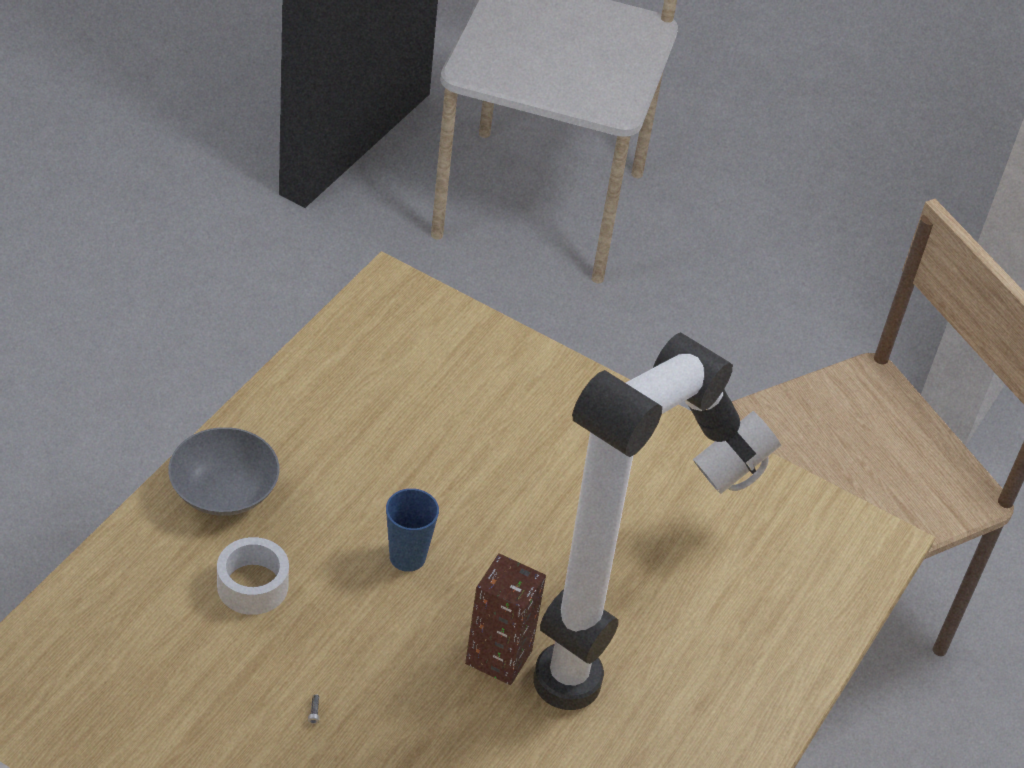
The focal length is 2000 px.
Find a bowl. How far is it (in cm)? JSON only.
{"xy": [223, 470], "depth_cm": 300.8}
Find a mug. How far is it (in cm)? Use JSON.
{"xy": [730, 464], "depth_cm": 287.5}
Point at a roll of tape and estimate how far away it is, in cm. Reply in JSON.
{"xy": [252, 556], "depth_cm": 288.6}
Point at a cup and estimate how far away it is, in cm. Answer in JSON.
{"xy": [410, 527], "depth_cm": 292.9}
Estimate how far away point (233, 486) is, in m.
2.989
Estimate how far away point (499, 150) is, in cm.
477.8
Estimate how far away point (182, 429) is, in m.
4.096
